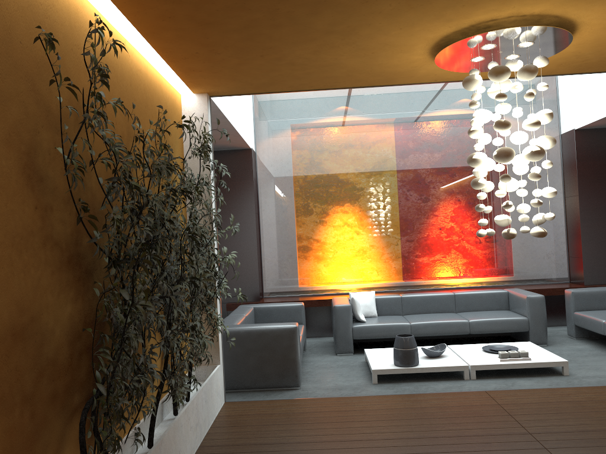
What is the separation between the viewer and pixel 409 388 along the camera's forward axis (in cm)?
524

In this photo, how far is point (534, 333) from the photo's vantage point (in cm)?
674

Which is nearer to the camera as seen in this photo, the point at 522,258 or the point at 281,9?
the point at 281,9

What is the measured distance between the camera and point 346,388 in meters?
5.36

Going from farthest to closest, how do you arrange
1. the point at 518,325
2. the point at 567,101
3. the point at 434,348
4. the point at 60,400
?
the point at 567,101 → the point at 518,325 → the point at 434,348 → the point at 60,400

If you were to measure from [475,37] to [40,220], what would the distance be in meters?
3.08

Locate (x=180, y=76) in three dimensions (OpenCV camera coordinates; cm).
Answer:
(-105, -129, 450)

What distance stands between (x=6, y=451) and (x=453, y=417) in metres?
3.39

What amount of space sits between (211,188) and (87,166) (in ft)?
6.98

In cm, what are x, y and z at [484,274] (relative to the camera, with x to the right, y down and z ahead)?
(296, 77, 853)

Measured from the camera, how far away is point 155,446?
3053 millimetres

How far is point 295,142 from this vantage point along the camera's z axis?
28.5 feet

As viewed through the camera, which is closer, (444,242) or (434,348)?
(434,348)

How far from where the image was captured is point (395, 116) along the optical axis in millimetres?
8627

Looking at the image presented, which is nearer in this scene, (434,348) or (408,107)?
(434,348)

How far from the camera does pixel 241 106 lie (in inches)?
291

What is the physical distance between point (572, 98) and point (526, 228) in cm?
491

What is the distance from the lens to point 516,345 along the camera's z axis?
623 centimetres

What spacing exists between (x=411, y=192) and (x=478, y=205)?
4.65 metres

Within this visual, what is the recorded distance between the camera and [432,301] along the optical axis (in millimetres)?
7466

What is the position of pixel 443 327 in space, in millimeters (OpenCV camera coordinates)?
(1817, 1297, 6783)

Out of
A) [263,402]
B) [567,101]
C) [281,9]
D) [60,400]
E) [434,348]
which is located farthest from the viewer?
[567,101]

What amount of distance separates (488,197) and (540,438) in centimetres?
532
